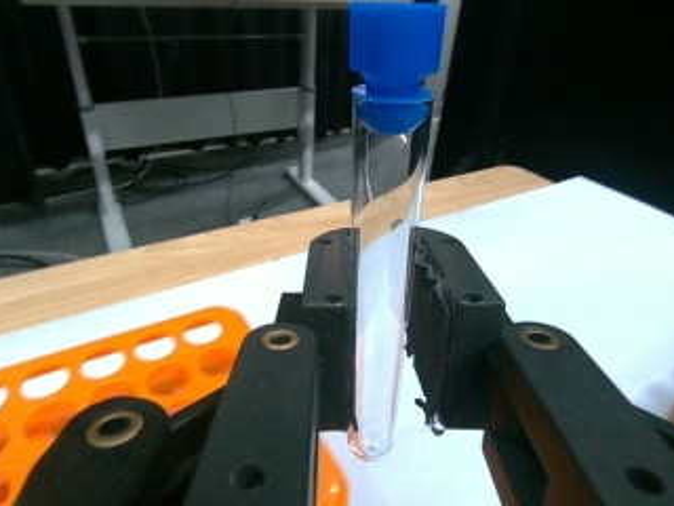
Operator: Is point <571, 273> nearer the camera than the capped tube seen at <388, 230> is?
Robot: No
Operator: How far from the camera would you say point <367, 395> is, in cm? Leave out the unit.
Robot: 9.4
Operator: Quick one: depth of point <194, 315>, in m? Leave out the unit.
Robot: 0.230
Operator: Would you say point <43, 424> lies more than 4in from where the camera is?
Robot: Yes
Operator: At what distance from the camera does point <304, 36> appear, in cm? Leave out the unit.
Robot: 155.8
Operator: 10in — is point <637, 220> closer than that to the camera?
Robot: No
